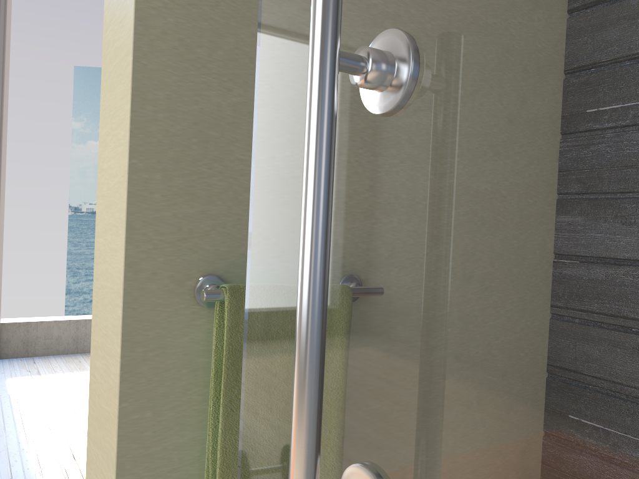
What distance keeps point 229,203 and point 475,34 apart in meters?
0.56

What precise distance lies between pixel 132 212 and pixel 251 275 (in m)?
0.32

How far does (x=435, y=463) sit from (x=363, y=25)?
0.80 ft

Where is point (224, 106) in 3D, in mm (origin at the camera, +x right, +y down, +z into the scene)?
(-131, -184, 764)

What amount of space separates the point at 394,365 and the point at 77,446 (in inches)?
104

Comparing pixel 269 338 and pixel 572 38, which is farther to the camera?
pixel 269 338

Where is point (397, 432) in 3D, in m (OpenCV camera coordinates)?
(0.04, 0.10, 0.29)

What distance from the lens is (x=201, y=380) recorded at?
0.76 metres

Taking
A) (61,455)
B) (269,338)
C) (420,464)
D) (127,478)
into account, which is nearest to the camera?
(420,464)

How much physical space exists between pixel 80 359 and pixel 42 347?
0.99ft

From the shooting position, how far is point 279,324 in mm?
402

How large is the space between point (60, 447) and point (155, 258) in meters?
2.21

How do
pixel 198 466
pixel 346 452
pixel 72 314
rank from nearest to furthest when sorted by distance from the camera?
pixel 346 452 → pixel 198 466 → pixel 72 314

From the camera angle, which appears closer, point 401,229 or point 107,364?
point 401,229

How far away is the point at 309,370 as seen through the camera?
0.90 feet

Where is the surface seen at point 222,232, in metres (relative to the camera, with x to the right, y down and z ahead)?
(-0.14, -0.01, 0.77)

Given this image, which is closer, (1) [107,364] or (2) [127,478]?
(2) [127,478]

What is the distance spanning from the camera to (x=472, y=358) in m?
0.25

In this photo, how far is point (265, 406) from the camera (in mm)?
418

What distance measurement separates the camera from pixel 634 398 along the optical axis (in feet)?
0.62

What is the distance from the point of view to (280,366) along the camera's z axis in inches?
15.7

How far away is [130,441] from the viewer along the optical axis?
0.72 m

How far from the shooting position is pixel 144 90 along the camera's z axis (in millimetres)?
707
